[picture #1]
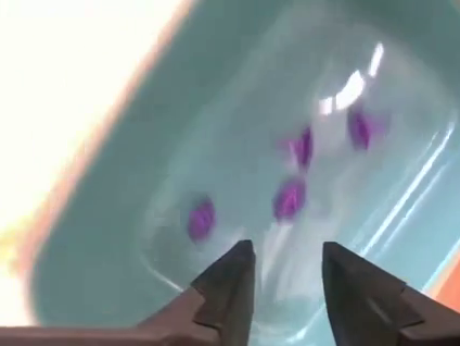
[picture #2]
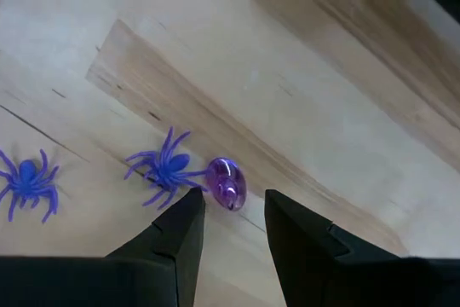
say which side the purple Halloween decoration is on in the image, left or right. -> left
